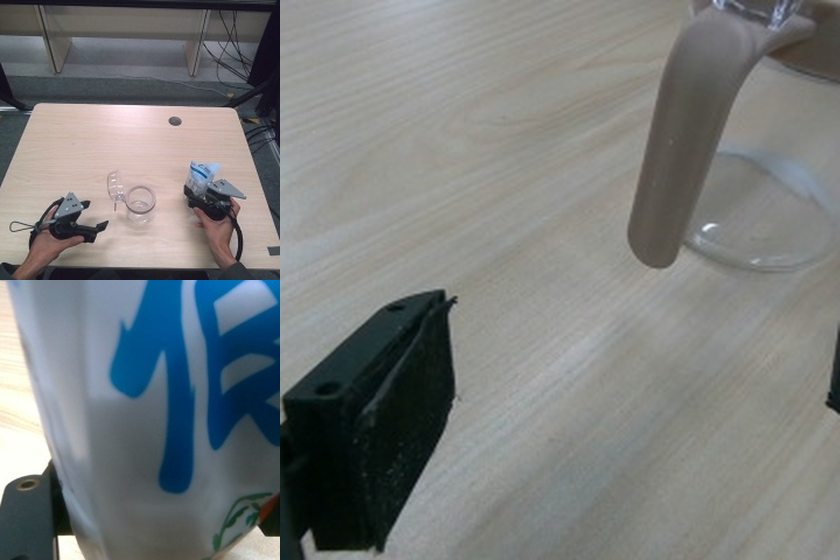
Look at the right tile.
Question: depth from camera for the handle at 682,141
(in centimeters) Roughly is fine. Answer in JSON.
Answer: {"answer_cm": 12}

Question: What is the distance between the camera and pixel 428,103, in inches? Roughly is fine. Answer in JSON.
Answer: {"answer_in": 9}

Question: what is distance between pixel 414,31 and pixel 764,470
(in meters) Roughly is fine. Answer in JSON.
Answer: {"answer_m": 0.27}

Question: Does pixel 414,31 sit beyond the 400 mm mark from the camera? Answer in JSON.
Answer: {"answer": false}

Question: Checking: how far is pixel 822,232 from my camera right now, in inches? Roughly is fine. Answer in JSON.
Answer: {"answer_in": 7}

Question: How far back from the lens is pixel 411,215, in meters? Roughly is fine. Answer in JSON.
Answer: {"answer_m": 0.19}

